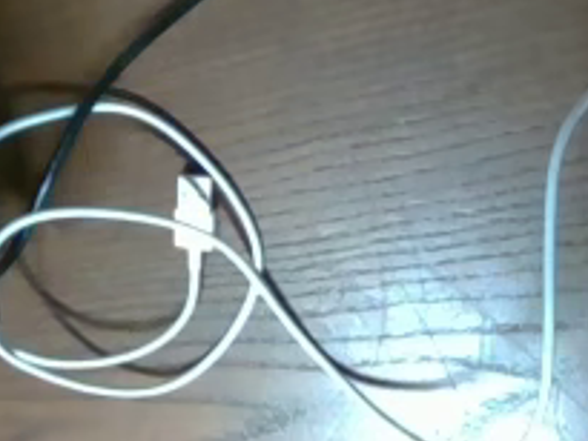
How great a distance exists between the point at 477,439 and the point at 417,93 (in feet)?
0.389

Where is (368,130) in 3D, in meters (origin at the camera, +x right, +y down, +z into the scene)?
(0.024, -0.028, 0.294)

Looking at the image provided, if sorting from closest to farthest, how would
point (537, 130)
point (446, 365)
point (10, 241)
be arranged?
point (537, 130)
point (446, 365)
point (10, 241)

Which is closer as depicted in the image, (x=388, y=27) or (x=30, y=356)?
(x=388, y=27)

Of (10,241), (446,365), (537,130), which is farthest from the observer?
(10,241)

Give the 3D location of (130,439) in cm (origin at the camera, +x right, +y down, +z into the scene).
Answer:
(-6.3, 8.4, 35.8)

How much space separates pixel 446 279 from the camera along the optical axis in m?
0.300

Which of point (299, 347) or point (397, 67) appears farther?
point (299, 347)

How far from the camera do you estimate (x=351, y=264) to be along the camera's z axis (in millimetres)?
309

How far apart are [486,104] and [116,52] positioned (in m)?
0.124

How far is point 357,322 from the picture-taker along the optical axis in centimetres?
31.4

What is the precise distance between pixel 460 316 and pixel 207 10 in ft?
0.420

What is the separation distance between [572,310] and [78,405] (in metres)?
0.189

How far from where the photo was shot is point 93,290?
343 mm

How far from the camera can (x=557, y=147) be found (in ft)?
0.907

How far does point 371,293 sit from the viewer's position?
1.015 feet

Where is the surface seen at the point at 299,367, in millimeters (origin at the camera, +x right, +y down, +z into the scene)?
(2, 52, 326)

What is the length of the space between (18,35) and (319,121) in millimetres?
111

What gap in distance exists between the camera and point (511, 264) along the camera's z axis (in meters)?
0.292

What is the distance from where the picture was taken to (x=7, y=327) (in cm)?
36.1

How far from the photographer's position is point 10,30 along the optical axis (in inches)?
12.71

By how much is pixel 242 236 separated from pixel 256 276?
0.015 m
